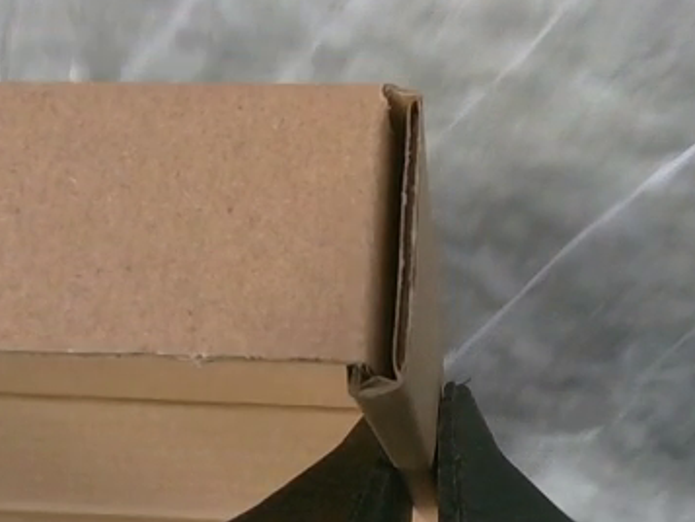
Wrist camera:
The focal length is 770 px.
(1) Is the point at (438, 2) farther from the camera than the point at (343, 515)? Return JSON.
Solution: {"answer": true}
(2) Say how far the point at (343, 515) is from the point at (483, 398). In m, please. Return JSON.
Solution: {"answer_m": 0.112}
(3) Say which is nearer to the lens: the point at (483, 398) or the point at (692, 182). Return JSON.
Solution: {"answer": "point at (692, 182)"}
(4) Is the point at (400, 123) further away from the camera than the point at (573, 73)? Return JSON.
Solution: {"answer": false}
